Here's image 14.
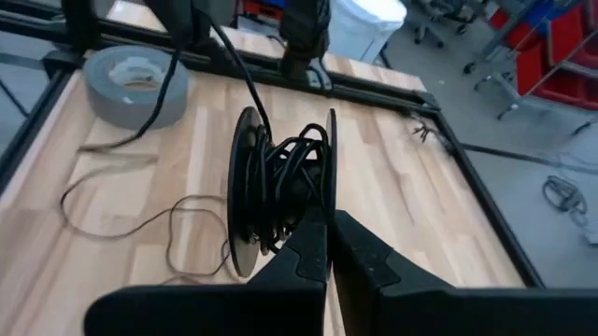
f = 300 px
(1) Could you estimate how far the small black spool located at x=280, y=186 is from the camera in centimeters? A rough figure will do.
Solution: 12 centimeters
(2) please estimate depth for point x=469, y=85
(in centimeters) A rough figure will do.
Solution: 299 centimeters
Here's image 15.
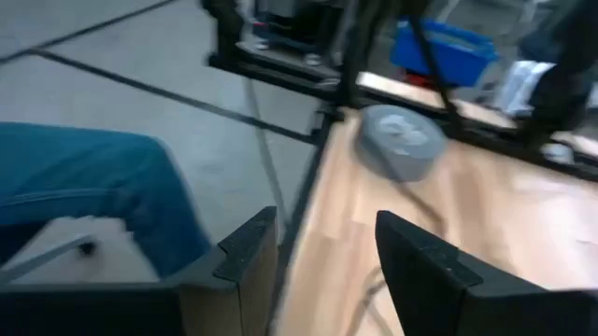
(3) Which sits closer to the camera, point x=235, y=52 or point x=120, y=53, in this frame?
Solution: point x=235, y=52
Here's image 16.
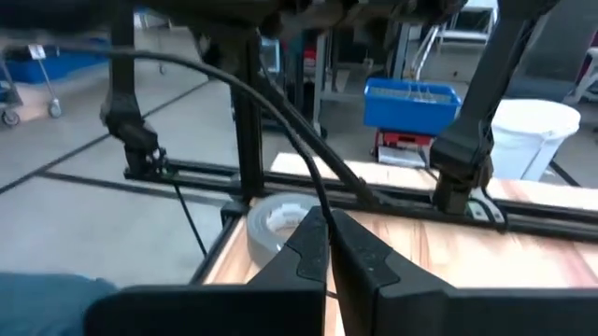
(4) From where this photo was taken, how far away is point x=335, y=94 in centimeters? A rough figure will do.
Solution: 242 centimeters
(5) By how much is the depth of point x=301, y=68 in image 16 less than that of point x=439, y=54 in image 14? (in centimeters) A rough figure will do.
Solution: 96 centimeters
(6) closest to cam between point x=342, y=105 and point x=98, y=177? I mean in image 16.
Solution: point x=98, y=177
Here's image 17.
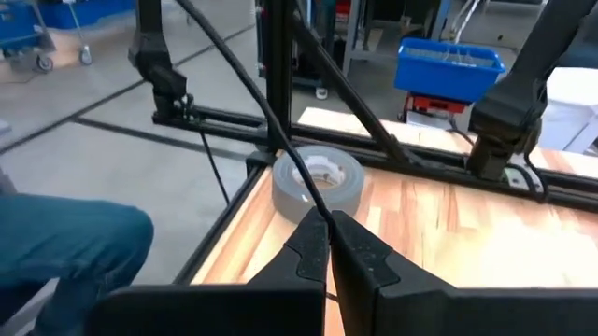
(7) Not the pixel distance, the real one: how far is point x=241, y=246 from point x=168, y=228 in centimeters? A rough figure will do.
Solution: 112 centimeters
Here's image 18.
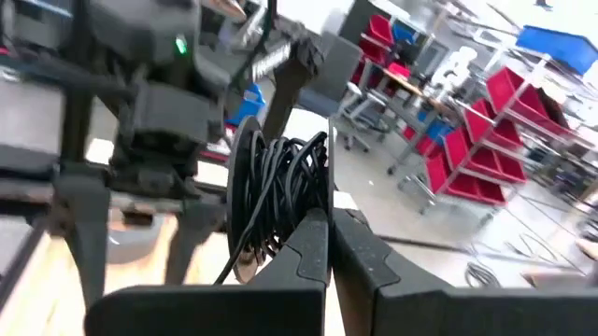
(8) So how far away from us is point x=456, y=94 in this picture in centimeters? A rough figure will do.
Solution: 342 centimeters
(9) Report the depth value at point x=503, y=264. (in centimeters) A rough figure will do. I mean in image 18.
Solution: 301 centimeters
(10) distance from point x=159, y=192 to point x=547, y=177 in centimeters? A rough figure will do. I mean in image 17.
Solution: 156 centimeters
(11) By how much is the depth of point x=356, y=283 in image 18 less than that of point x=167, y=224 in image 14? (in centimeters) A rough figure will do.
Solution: 29 centimeters
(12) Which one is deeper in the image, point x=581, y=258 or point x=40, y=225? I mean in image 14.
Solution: point x=581, y=258
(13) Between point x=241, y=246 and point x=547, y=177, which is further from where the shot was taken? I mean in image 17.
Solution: point x=547, y=177
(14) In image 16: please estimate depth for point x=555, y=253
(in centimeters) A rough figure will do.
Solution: 47 centimeters
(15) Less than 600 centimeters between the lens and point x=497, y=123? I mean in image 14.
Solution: yes
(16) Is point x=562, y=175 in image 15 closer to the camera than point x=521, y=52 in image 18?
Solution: yes
